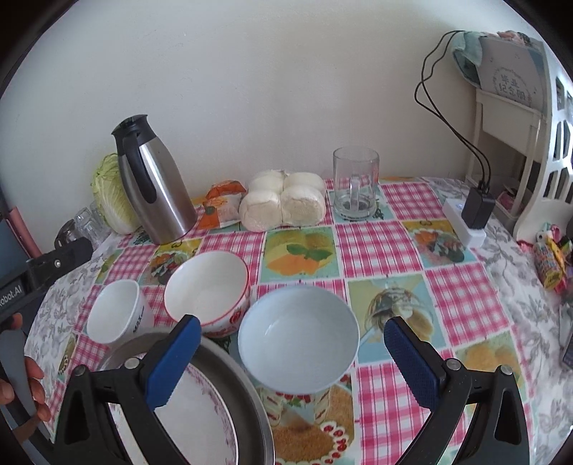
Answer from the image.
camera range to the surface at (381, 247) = 322 millimetres
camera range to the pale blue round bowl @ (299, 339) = 216 millimetres
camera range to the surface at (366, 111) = 414 millimetres
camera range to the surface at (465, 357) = 177 millimetres
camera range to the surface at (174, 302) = 238 millimetres
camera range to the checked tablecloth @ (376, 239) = 337 millimetres
